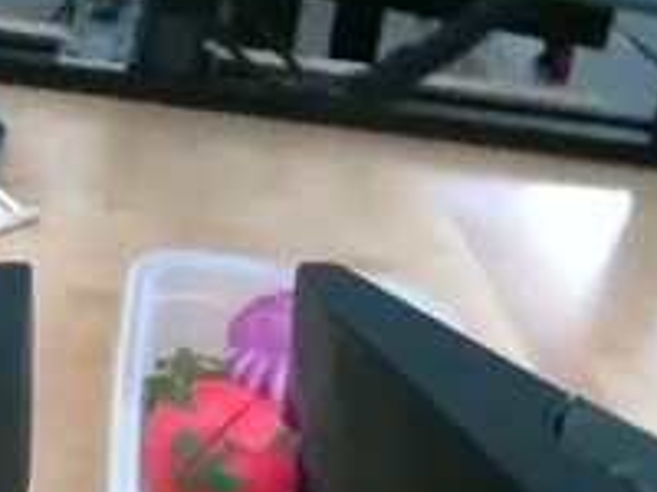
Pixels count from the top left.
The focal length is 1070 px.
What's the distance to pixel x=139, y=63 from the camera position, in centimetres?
74.9 cm
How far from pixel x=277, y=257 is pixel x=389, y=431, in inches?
18.7 in
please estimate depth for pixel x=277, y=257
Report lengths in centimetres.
56.2 cm
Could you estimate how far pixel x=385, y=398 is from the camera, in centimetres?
8.7 cm
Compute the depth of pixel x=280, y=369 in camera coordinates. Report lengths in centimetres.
38.2 cm
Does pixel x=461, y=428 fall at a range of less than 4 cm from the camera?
no
